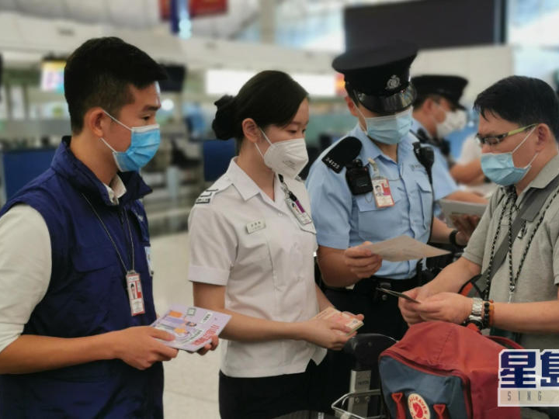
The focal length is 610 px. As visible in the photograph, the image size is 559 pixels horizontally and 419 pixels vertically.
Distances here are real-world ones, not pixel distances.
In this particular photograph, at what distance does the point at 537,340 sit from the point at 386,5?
883cm

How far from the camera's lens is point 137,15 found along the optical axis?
21209mm

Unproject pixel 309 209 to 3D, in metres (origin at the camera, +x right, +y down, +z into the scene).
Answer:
(0.09, 0.00, 1.92)

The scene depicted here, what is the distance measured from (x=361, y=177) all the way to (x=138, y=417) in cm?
108

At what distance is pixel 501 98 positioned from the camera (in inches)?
62.6

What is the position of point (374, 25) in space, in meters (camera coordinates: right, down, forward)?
(1.50, -2.90, 9.57)

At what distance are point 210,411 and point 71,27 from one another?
7182 mm

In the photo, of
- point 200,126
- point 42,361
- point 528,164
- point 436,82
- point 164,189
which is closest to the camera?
point 42,361

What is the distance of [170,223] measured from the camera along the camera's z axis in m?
9.76

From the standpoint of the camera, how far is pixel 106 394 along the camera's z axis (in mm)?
1383

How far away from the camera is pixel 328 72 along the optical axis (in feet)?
46.0

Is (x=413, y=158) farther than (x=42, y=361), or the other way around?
(x=413, y=158)

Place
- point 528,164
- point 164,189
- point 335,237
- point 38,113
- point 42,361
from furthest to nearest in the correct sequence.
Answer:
1. point 38,113
2. point 164,189
3. point 335,237
4. point 528,164
5. point 42,361

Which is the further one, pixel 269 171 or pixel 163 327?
pixel 269 171

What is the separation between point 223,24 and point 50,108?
1093cm

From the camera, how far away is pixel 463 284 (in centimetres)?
183

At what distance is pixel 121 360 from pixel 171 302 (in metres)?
3.82

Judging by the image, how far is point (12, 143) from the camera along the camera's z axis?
35.3ft

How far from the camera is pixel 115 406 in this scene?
1.40 m

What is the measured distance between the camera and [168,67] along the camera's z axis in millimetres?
10480

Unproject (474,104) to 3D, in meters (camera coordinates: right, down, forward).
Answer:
(0.55, -0.30, 1.71)

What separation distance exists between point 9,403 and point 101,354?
249 millimetres

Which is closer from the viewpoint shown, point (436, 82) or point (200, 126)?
point (436, 82)
